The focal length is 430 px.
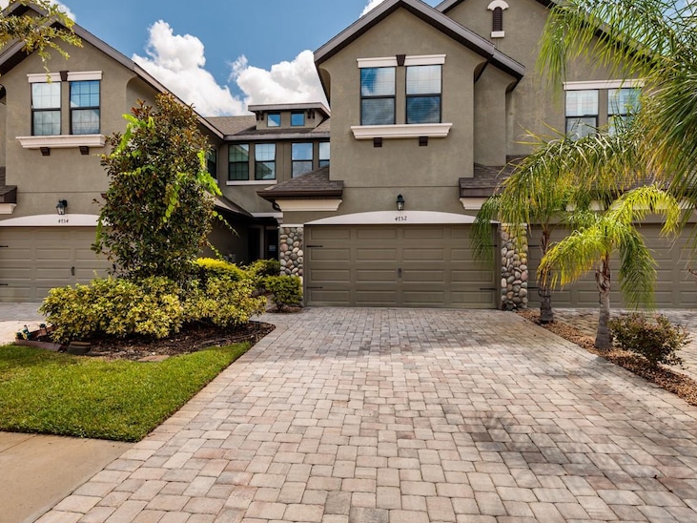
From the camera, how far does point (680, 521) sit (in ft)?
8.94

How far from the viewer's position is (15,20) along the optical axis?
5.32 metres

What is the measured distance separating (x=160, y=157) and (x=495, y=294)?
9277 mm

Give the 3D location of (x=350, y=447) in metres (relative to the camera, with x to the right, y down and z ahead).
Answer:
(0.02, 1.64, 3.75)

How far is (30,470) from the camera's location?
10.5ft

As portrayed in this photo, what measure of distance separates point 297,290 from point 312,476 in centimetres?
870

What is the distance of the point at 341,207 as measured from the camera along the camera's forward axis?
41.0 ft

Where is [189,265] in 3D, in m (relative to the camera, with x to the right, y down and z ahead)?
(-3.21, 0.09, 8.56)

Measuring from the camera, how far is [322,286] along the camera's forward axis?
1259 centimetres

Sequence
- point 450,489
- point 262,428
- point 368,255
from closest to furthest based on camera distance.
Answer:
point 450,489 → point 262,428 → point 368,255

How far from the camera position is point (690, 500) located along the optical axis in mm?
2965

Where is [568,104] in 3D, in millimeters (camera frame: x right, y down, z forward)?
(6909, -4914, 13571)

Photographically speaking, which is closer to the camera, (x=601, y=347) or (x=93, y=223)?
(x=601, y=347)

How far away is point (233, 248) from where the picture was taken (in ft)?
55.8

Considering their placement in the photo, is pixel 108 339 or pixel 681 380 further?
pixel 108 339

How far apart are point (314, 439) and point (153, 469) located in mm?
1353

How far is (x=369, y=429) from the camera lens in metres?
4.12

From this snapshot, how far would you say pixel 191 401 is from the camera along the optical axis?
4840 millimetres

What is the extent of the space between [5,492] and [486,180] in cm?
1186

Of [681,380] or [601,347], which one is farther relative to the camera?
[601,347]

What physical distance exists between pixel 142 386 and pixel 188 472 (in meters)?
2.13

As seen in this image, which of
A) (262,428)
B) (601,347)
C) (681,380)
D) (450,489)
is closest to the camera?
(450,489)

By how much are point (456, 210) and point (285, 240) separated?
198 inches
